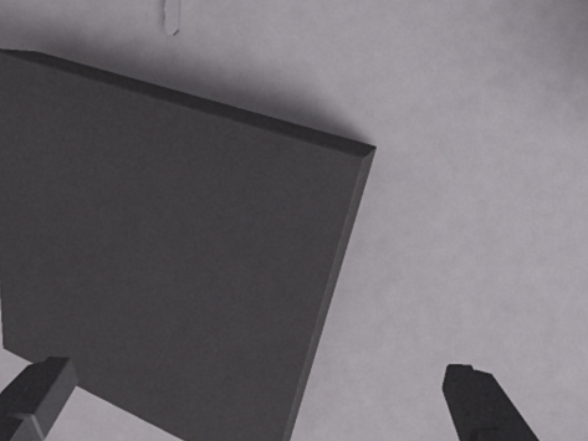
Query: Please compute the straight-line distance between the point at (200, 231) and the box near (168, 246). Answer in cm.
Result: Close to 2.2 centimetres.
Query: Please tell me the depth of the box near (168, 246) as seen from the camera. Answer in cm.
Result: The box near (168, 246) sits about 21.0 centimetres away.
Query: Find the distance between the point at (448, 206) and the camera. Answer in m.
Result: Its depth is about 0.190 metres.
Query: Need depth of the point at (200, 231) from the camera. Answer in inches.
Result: Maybe 7.9 inches.
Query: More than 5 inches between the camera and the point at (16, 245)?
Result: Yes
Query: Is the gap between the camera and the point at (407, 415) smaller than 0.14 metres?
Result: No
